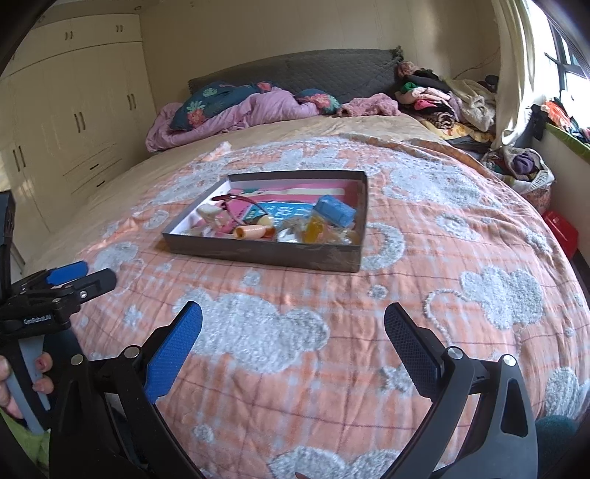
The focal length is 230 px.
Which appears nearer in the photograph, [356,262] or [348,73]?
[356,262]

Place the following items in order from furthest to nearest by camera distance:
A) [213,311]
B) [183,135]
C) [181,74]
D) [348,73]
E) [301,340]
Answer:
[181,74]
[348,73]
[183,135]
[213,311]
[301,340]

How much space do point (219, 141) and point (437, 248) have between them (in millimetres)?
1283

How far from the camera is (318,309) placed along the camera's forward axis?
0.227 metres

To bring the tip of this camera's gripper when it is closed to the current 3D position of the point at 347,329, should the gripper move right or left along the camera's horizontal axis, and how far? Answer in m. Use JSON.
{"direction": "right", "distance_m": 0.051}

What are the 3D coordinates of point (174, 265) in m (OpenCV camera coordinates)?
(-0.178, 0.035, 0.306)

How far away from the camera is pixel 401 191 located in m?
0.392

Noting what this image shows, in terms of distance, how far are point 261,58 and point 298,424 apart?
8.407ft

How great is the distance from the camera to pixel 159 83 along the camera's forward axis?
1954mm

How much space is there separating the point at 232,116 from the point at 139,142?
1620 millimetres

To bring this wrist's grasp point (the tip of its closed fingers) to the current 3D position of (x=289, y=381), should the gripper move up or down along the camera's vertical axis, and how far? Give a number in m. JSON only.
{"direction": "down", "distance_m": 0.084}

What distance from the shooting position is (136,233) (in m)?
0.423

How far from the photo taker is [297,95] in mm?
1395

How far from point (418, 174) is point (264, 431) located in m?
0.551

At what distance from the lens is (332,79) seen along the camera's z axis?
160.2cm

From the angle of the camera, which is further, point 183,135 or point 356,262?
point 183,135

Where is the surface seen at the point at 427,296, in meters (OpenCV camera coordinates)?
(0.142, 0.057, 0.205)

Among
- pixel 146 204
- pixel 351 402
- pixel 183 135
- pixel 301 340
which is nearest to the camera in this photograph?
pixel 351 402

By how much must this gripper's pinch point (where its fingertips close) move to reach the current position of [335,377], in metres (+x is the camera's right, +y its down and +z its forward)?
(0.035, 0.079, 0.037)

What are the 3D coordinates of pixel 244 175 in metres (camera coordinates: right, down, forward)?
(-0.108, -0.146, 0.476)

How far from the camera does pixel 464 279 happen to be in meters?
0.207

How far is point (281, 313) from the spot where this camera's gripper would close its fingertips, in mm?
110

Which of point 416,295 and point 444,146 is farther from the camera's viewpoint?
point 444,146

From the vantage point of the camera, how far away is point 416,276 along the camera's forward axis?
0.745 feet

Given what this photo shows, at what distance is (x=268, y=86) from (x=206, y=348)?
77.75 inches

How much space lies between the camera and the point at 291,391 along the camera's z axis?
0.162m

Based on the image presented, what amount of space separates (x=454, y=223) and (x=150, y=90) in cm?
333.6
